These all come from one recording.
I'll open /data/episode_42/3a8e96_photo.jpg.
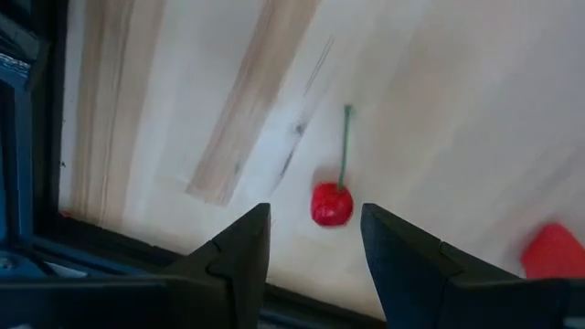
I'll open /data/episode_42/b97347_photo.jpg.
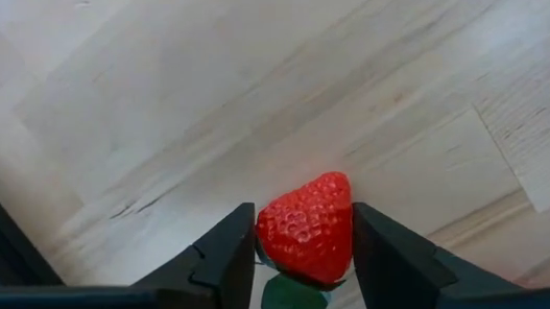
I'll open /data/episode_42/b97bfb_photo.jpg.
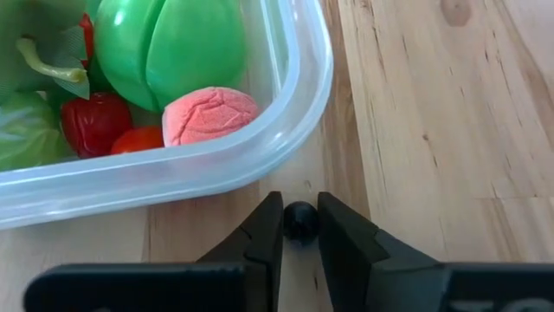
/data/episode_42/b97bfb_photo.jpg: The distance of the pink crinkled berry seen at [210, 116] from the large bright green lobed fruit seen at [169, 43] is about 27 mm.
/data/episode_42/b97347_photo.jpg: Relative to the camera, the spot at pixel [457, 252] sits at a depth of 116 mm.
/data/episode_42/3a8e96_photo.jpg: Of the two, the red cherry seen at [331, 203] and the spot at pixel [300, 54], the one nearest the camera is the spot at pixel [300, 54].
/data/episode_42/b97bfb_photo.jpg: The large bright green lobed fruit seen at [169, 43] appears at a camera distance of 86 mm.
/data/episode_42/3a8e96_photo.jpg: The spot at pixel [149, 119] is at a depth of 146 mm.
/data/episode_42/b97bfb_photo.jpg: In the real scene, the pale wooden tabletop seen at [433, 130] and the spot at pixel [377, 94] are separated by 27 mm, point to point.
